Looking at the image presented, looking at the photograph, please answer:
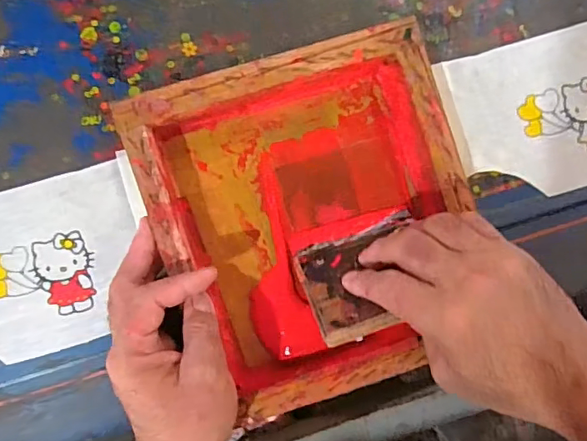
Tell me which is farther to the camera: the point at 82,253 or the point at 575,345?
the point at 82,253

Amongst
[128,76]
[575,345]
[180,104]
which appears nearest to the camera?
[575,345]

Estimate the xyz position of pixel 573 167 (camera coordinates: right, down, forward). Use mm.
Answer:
(240, -45, 458)

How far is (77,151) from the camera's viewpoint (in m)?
0.423

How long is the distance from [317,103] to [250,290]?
0.164 metres

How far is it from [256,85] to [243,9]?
94 mm

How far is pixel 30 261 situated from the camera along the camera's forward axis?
413 mm

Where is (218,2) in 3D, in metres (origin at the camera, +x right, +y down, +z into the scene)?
(-0.063, -0.181, 0.445)

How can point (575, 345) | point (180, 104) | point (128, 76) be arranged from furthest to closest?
point (128, 76) → point (180, 104) → point (575, 345)

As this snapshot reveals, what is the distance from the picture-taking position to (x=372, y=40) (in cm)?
40.4

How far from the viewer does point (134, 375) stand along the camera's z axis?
0.333 m

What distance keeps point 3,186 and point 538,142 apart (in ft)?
1.461

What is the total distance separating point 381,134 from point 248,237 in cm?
14.0

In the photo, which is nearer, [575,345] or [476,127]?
[575,345]

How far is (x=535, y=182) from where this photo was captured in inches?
17.86

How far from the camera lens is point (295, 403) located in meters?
0.383

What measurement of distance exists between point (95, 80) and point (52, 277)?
0.164 metres

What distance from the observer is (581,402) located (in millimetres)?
295

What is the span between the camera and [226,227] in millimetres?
430

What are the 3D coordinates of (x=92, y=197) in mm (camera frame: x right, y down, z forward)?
(-163, -18, 419)

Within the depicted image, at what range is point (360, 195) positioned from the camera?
447 millimetres

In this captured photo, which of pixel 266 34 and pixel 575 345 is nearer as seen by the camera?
pixel 575 345

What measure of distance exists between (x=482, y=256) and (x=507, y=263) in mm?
15
